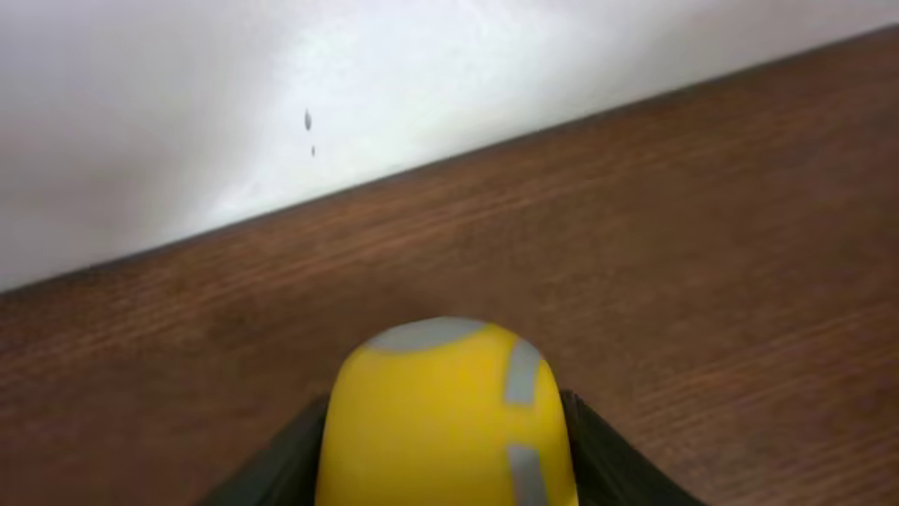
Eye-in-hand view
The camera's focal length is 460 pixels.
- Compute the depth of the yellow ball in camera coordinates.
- The estimated depth of the yellow ball from the camera is 7.4 centimetres.
